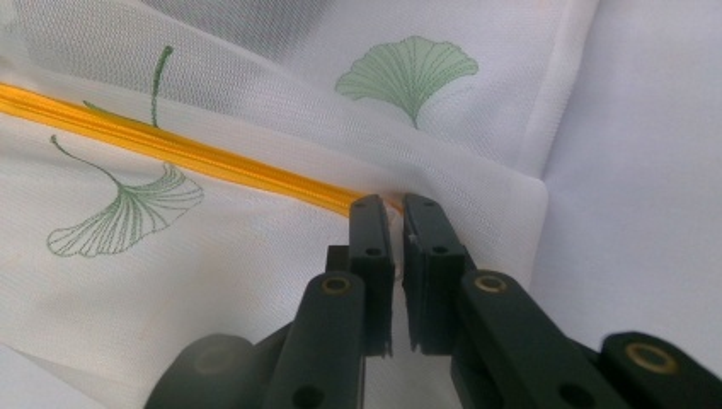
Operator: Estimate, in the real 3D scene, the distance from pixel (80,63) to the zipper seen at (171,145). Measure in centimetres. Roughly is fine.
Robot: 5
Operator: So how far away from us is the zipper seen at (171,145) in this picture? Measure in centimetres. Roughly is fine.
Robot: 14
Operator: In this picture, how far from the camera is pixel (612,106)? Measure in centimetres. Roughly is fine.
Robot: 13
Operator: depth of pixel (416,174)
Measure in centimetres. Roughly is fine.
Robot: 12
